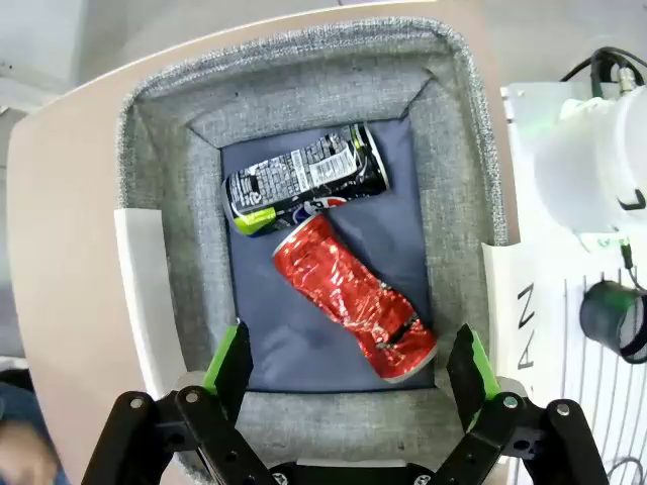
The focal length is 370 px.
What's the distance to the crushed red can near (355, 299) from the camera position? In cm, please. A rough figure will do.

About 24cm from the camera.

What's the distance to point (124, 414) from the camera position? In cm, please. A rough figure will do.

About 9cm from the camera.

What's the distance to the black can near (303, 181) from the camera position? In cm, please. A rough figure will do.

About 24cm from the camera.

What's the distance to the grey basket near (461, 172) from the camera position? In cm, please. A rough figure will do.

About 24cm from the camera.

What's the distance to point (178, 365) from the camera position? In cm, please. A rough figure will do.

About 24cm from the camera.

